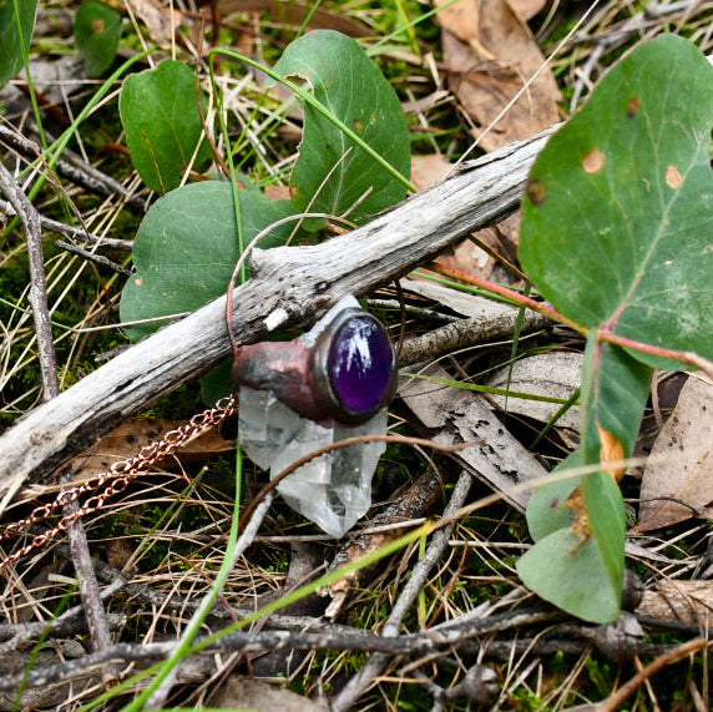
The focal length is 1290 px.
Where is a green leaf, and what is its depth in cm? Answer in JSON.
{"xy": [595, 493], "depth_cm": 21.0}
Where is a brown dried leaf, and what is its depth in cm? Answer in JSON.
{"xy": [142, 438], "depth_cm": 25.6}
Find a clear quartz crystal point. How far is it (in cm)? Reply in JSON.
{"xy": [302, 437], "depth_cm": 23.3}
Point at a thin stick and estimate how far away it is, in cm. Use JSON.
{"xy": [344, 445], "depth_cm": 22.6}
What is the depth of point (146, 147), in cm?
27.0
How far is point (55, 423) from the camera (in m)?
0.227
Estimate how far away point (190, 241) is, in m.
0.251
